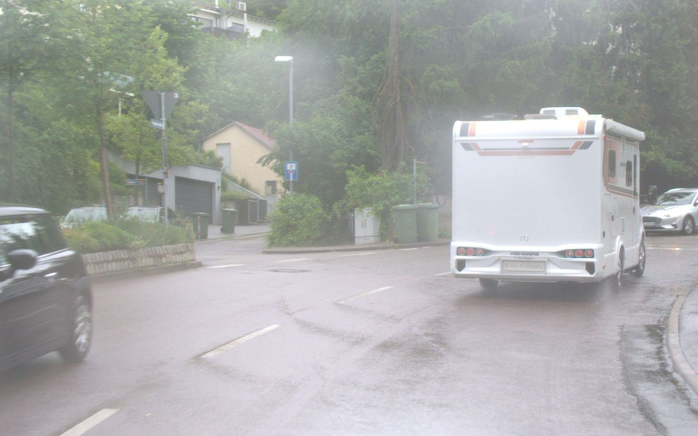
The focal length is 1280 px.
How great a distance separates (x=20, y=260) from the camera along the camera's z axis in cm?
957

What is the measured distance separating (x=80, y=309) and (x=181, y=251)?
13.2 metres

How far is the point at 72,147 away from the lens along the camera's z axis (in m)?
43.8

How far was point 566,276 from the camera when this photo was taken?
1747 centimetres

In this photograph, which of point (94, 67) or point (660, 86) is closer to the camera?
point (94, 67)

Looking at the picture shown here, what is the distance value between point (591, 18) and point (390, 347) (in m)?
31.4

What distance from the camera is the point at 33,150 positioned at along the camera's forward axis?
41543mm

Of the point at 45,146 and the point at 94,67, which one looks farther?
the point at 45,146

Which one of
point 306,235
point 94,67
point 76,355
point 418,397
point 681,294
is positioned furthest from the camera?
point 306,235

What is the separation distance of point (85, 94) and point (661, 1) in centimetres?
2991

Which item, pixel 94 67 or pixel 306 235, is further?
pixel 306 235

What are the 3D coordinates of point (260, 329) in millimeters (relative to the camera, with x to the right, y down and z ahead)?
(-999, 1257, 14528)

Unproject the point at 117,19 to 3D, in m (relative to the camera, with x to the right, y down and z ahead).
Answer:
(-4.38, -3.72, 24.16)

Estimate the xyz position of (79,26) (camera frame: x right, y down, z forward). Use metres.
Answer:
(-4.39, -3.11, 20.88)

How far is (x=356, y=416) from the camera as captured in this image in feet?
29.9

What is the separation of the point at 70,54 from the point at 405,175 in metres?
17.6

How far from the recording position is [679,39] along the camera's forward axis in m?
47.6

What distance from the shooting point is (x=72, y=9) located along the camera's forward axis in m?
22.9

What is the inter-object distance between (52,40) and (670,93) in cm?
3387

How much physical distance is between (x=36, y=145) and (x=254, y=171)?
1379 inches

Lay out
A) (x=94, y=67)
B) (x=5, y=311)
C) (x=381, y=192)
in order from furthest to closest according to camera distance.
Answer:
(x=381, y=192) > (x=94, y=67) > (x=5, y=311)

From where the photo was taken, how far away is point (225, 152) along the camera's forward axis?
7735 cm

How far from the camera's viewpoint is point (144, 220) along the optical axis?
24.8m
